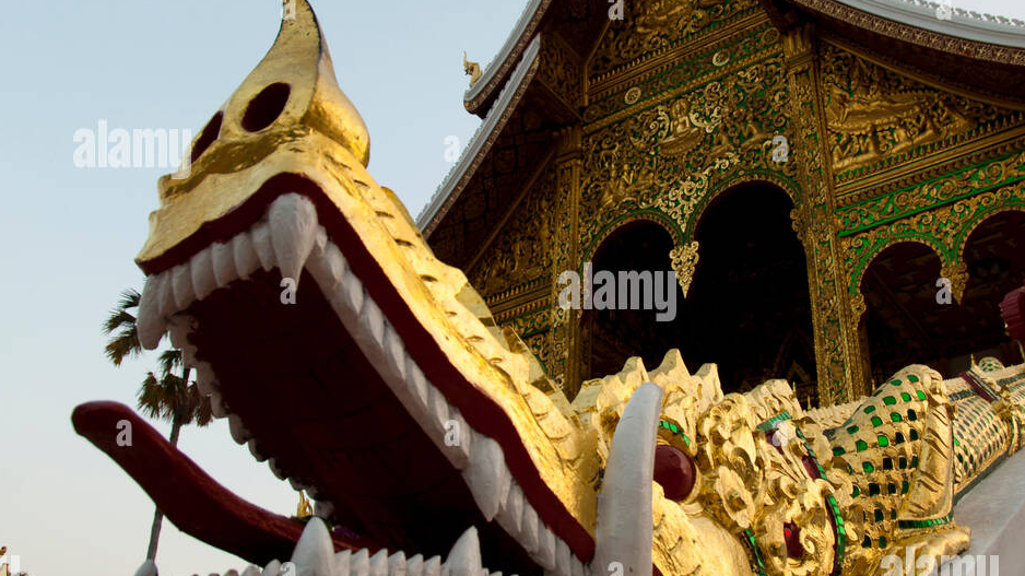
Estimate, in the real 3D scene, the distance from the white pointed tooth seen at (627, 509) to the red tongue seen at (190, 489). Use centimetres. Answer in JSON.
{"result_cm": 73}
